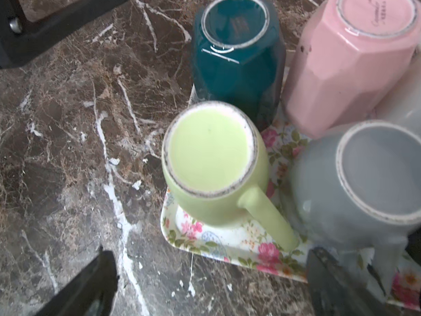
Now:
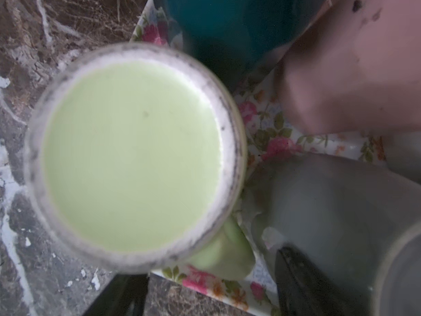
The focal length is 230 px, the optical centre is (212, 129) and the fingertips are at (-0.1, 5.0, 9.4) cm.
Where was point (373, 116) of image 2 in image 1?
[339, 100]
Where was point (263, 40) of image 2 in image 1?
[259, 87]
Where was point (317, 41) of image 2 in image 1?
[293, 76]
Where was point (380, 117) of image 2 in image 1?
[343, 98]
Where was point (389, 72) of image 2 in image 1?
[328, 71]
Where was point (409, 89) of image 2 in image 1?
[341, 74]
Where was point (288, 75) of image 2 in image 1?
[287, 105]
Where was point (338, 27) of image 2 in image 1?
[299, 62]
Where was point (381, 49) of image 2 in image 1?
[319, 62]
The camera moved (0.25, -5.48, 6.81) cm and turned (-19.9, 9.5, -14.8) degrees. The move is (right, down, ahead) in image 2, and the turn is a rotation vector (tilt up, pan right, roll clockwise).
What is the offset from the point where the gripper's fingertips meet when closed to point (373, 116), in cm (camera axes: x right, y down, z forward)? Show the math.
Same point in image 1: (339, 100)
Lens distortion: small
With the camera's turn undone = (339, 100) rotated by (19.9, -9.5, 14.8) degrees = (314, 49)
Parallax in y = 49 - 116 = -67 px
Pixels from centre = 49 - 129 = -80 px
Depth = (focal length · move down - pixels from centre · move ahead) / parallax = (230 · (-5.48) - (-80) · 6.81) / (-67) = (-1260.4 - (-544.8)) / (-67) = -715.6 / (-67) = 10.7 cm
Right of the camera = (x - centre x) · depth / focal length = (373 - 212) · 10.7 / 230 = 7.5 cm
Down from the camera = (y - centre y) · depth / focal length = (116 - 129) · 10.7 / 230 = -0.6 cm
Offset = (right, down, depth) - fingertips = (7.5, -0.6, 10.7) - (-0.1, 5.0, 9.4) = (7.6, -5.6, 1.3) cm
Is that point where the fingertips would close? no
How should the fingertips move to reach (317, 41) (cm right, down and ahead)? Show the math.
Same point in image 1: (293, 76)
Lens distortion: small
With the camera's turn undone = (293, 76) rotated by (19.9, -9.5, 14.8) degrees = (282, 8)
Parallax in x = 282 - 317 = -35 px
Pixels from centre = 282 - 212 = 70 px
Depth = (focal length · move right - pixels from centre · move ahead) / parallax = (230 · 0.25 - 70 · 6.81) / (-35) = (57.5 - 476.7) / (-35) = -419.2 / (-35) = 12.0 cm
Right of the camera ≈ 5.5 cm
Down from the camera ≈ -4.3 cm
Offset = (right, down, depth) - fingertips = (5.5, -4.3, 12.0) - (-0.1, 5.0, 9.4) = (5.6, -9.3, 2.6) cm
Is that point where the fingertips would close? no
